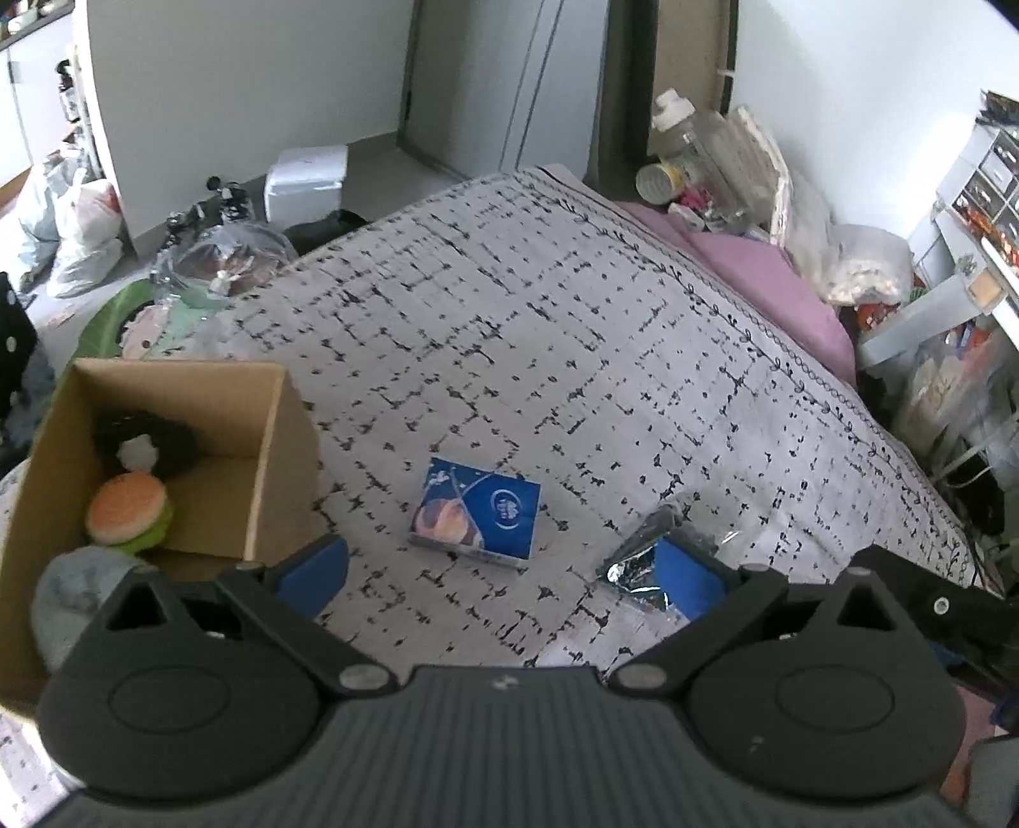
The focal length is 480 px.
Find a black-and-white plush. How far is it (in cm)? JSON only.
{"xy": [144, 446], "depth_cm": 22.8}
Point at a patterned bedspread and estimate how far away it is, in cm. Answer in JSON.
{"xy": [542, 332], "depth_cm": 37.4}
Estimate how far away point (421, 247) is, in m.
0.397
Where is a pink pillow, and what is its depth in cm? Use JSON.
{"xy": [765, 281], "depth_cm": 49.1}
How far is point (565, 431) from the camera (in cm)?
33.5
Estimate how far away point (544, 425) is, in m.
0.334
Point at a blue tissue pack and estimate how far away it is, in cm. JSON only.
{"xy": [475, 516], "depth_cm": 26.7}
